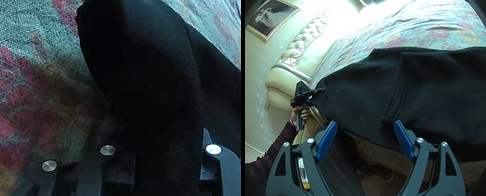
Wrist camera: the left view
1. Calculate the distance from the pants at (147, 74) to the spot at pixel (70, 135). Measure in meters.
Roughly 0.057 meters
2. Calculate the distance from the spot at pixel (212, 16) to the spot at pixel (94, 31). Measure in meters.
Roughly 0.245 meters
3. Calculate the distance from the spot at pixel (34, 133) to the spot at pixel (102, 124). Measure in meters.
Roughly 0.045 meters
